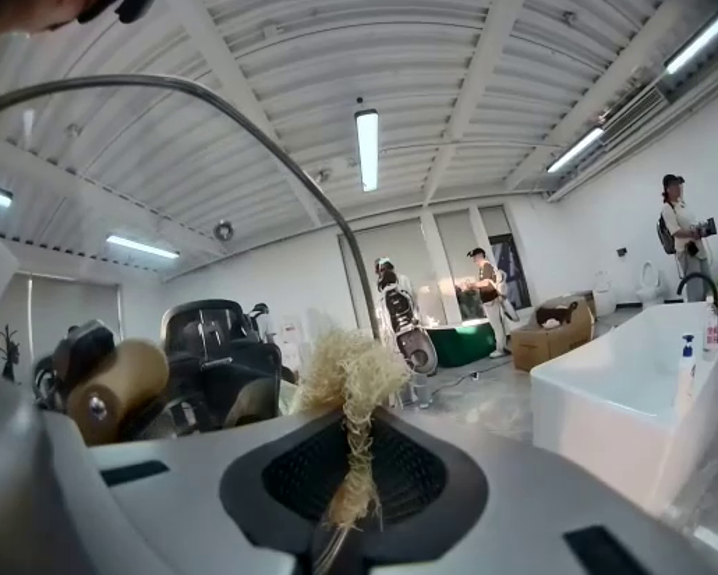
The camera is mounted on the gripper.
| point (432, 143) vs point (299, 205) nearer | point (432, 143) |
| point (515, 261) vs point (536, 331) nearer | point (536, 331) |
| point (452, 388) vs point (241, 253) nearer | point (452, 388) |
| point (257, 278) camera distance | 3.69 m |
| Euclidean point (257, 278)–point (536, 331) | 4.21 m |
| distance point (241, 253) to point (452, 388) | 4.11 m |
